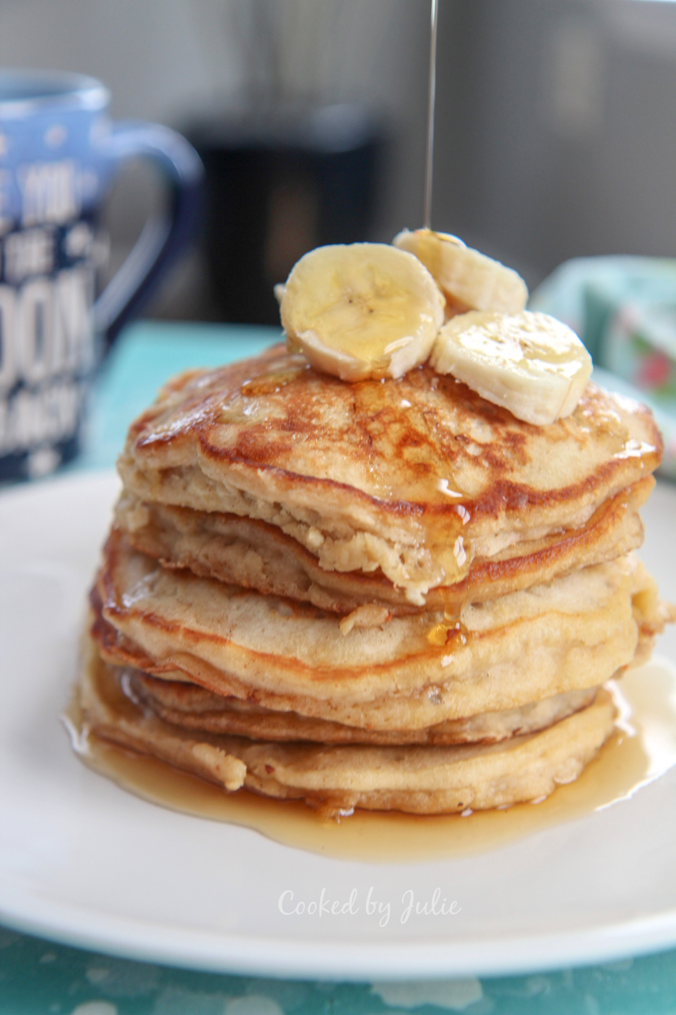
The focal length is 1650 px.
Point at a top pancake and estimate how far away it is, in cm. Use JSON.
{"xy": [382, 464], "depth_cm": 30.2}
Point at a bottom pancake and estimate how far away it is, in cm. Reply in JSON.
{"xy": [351, 761], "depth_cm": 31.3}
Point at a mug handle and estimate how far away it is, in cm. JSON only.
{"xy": [156, 228], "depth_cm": 53.4}
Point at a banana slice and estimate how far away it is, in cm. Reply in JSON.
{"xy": [361, 310], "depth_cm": 32.0}
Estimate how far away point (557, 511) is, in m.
0.31
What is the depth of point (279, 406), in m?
0.31
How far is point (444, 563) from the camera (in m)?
0.30
